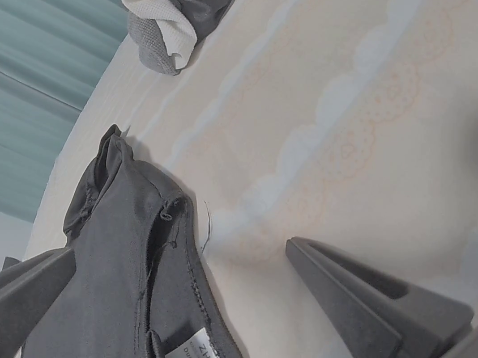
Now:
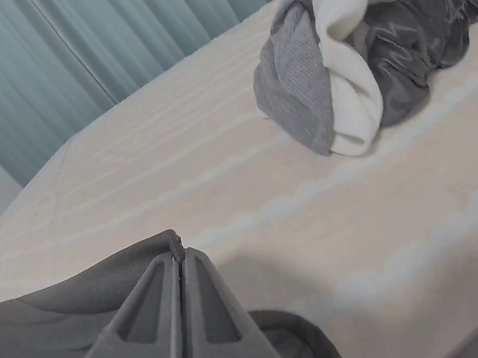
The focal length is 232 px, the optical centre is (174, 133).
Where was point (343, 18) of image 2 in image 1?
out of view
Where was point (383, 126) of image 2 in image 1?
[205, 34]
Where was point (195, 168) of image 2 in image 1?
[120, 125]
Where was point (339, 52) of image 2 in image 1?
[141, 6]
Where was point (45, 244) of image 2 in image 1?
[55, 237]
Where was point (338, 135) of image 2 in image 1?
[174, 57]
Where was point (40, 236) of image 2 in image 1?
[51, 236]
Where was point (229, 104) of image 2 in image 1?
[137, 69]
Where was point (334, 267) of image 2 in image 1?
[172, 137]
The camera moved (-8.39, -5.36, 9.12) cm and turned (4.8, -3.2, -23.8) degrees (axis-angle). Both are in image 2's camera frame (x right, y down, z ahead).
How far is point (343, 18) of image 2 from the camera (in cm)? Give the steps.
Match in image 1: out of view, so can't triangulate
Depth by eye ≈ 12.9 cm
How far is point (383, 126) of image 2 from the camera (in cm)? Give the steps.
Match in image 1: (205, 34)
Lens distortion: too large to triangulate
Depth by eye ≈ 14.2 cm
